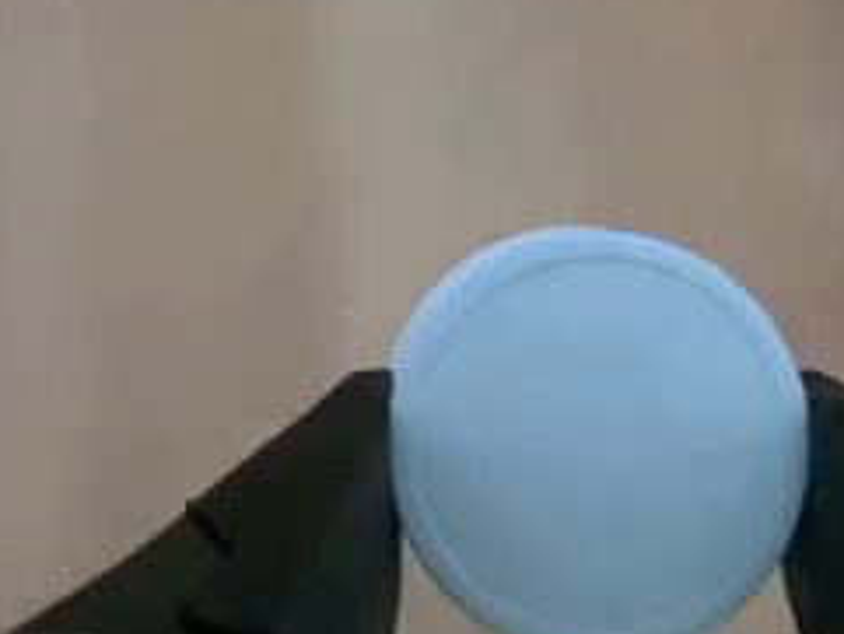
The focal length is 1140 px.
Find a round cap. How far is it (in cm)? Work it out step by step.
Location: (597, 432)
Opposite edges: (390, 443), (807, 443)
Span in pixels = 807 - 390 = 417 px
True span: about 3.4 cm
Depth = focal length * true span / span in pixels = 1140 * 3.4 / 417 = 9.3 cm
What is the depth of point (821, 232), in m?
0.233
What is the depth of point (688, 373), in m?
0.090
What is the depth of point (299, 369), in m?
0.203
